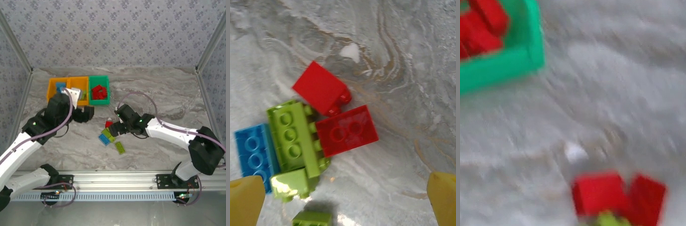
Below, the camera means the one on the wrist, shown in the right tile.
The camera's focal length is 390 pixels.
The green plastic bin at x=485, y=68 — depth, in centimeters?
About 36.8 cm.
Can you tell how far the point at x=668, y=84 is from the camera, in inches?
About 17.9 in.
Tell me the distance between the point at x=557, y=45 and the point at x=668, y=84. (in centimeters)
About 13.5 cm.
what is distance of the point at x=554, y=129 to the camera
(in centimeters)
About 40.3 cm.
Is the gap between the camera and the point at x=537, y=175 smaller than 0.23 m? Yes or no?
No.
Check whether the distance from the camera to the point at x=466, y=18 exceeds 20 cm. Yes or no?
Yes.
